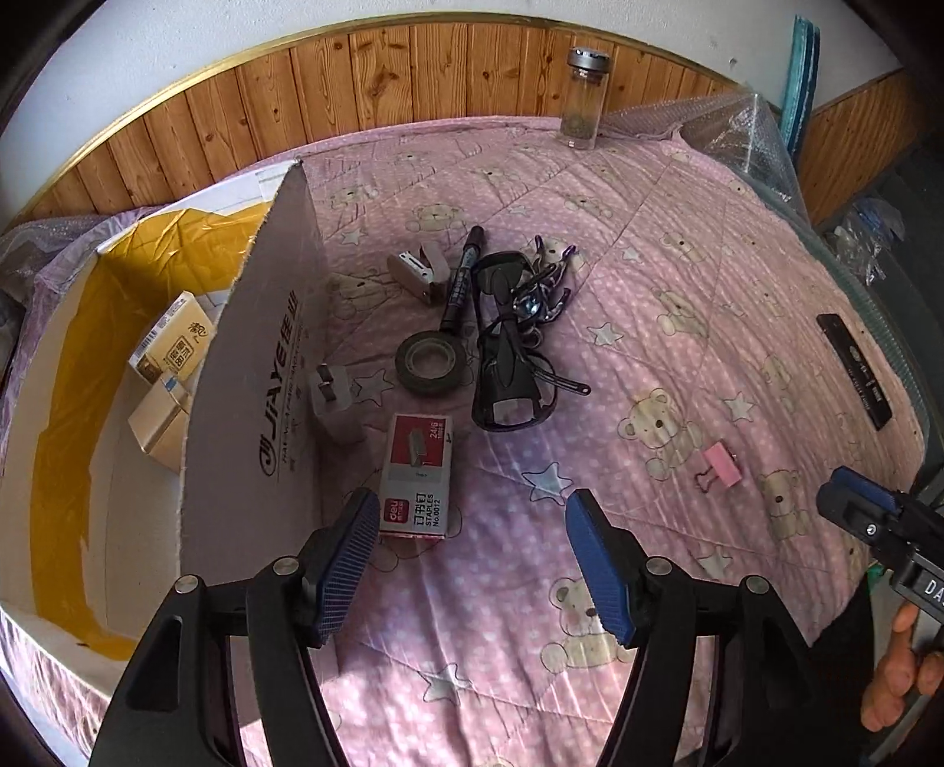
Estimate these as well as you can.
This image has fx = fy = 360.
[request] A hand reaching in from which edge of the photo is more likely to knock the pink binder clip, left or right?
[reply] right
[request] Which vertical line of a 3x3 composition grid lies closer to the pink binder clip: left or right?
[reply] right
